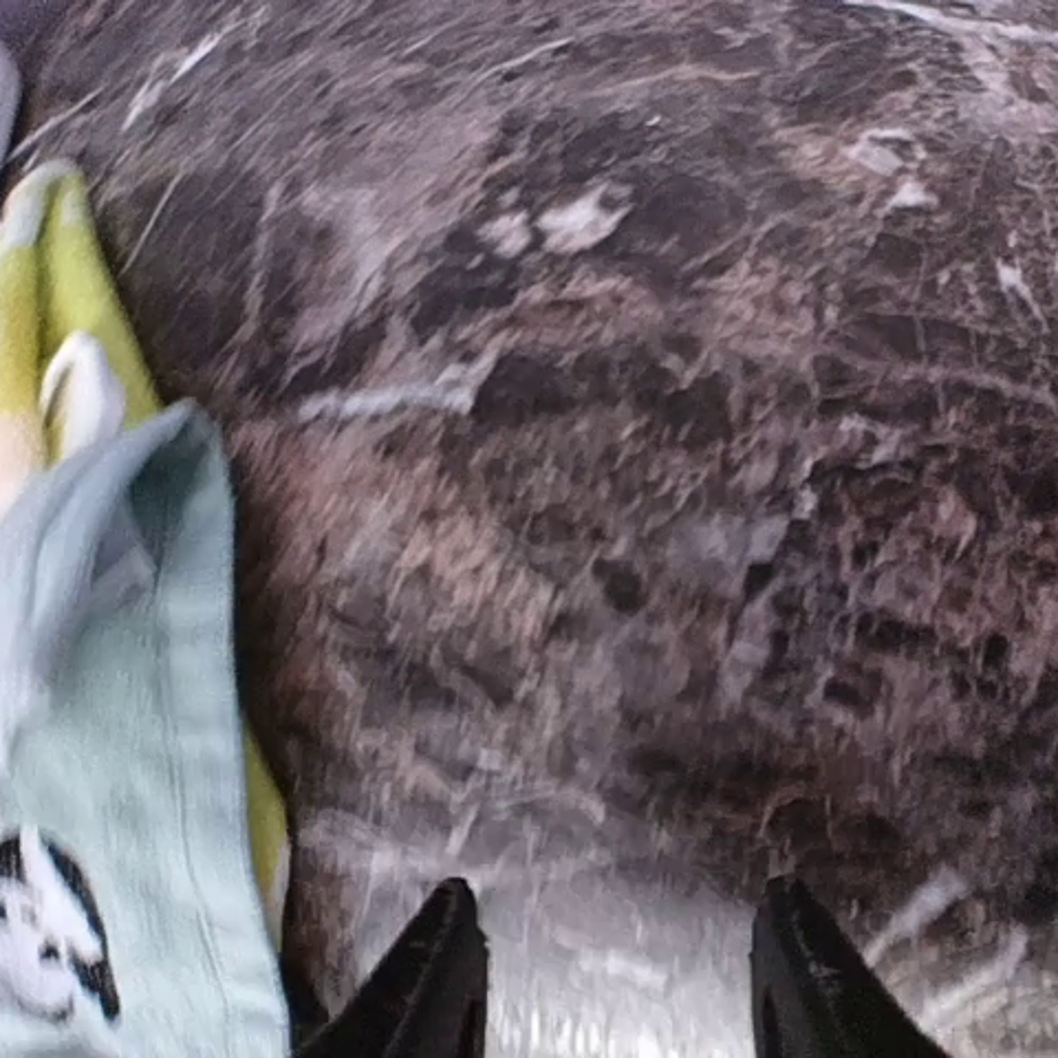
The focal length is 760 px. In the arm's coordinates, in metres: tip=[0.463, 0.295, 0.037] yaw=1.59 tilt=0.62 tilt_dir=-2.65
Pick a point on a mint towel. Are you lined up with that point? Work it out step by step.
Mint towel: at (95, 898)
Where the gripper would land if it went straight down: (663, 863)
Gap right in the picture ≈ -0.113 m
Gap up in the picture ≈ -0.021 m
Picture right, in the arm's axes = (cos(yaw), sin(yaw)) = (cos(1.59), sin(1.59)) = (-0.019, 1.000)
Picture up, in the arm's axes = (-sin(yaw), cos(yaw)) = (-1.000, -0.019)
Move = gap right × picture right + gap up × picture up = -0.113 × (-0.019, 1.000) + (-0.021) × (-1.000, -0.019) = (0.023, -0.113) m
Goal = tip + move = (0.463, 0.295) + (0.023, -0.113) = (0.486, 0.182) m
Length of the move = √(0.023² + (-0.113)²) = 0.115 m
Lined up (within 0.02 m)? 0.115 ≥ 0.02, so no
